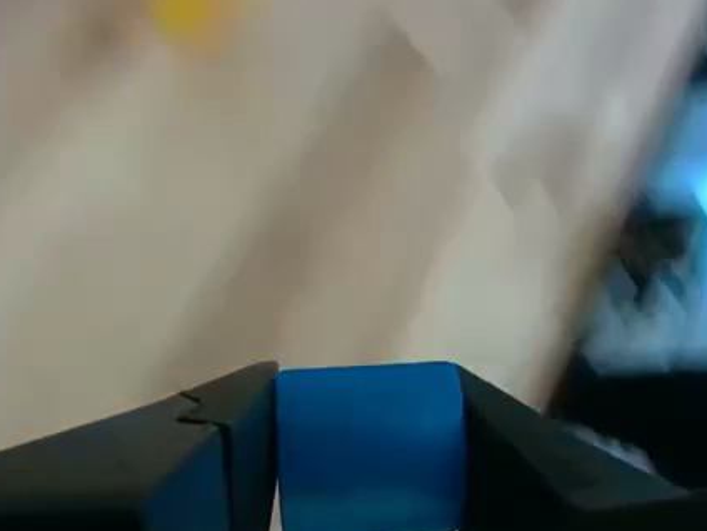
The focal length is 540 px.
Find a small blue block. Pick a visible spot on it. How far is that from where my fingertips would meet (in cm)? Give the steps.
Where the fingertips would meet: at (355, 392), depth: about 11.0 cm
Small blue block: at (369, 451), depth: about 8.4 cm
Forward = object depth - fingertip depth = 8.4 - 11.0 = -2.6 cm
Right of the fingertips: about 0.0 cm
Down from the fingertips: about 0.5 cm
Total distance = sqrt(forward^2 + right^2 + down^2) = sqrt((-2.6)^2 + 0.0^2 + 0.5^2) = 2.6 cm
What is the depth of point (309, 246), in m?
0.280
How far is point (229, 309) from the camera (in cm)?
26.0
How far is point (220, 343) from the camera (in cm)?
25.8
